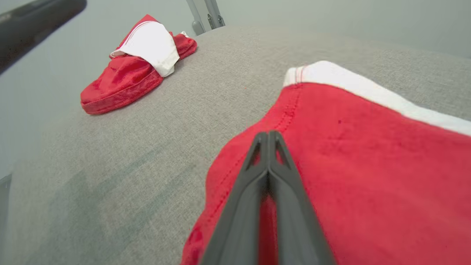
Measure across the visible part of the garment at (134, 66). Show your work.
Actual size ≈ 17.1 cm
Opposite edges: (87, 112), (171, 32)
Apparent size = √((171 − 87)² + (112 − 32)²) = 116 px
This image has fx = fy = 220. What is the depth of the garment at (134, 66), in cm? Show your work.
Depth = focal length × actual size ÷ apparent size = 220 × 17.1 ÷ 116 = 32.4 cm
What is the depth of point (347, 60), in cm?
26.0
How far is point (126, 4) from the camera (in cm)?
79.4
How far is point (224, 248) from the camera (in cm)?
5.4
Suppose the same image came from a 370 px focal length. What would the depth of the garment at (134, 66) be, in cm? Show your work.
Depth = focal length × actual size ÷ apparent size = 370 × 17.1 ÷ 116 = 54.5 cm
